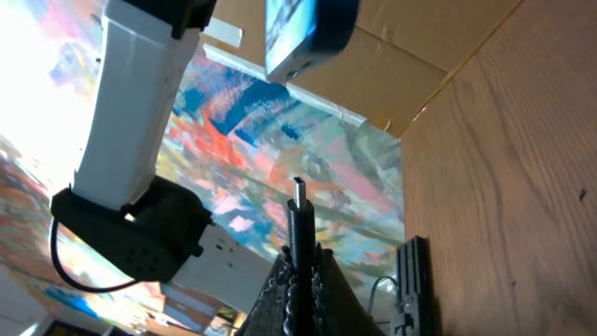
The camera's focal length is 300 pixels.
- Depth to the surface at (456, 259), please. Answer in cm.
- Roughly 44.6 centimeters.
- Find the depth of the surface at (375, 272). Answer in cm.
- Its depth is about 138.4 centimeters.
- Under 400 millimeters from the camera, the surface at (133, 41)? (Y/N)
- Y
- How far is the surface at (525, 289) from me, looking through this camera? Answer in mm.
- That's 332 millimeters.
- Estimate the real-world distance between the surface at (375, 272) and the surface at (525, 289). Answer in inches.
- Around 43.8 inches.
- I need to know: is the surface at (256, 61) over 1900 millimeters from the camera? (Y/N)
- N
